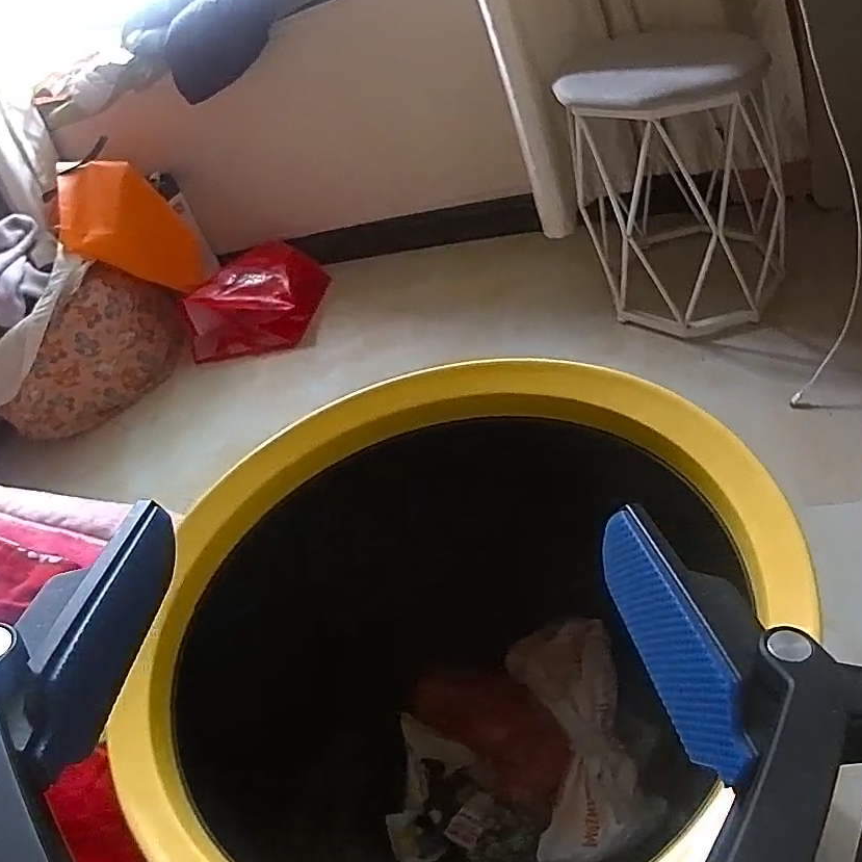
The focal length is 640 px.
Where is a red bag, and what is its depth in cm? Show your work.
Position in the image: (264, 299)
Opposite edges: (185, 314), (327, 286)
Apparent size = √((327 - 185)² + (314 - 286)²) = 145 px
True size ≈ 36.5 cm
Distance from the camera = focal length × true size / apparent size = 640 × 36.5 / 145 = 161.1 cm
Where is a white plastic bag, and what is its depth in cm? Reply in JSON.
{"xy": [604, 811], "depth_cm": 26.9}
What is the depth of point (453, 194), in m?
1.463
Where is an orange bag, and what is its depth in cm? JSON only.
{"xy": [113, 219], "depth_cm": 141.4}
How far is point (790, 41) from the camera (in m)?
0.886
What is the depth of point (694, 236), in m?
1.156
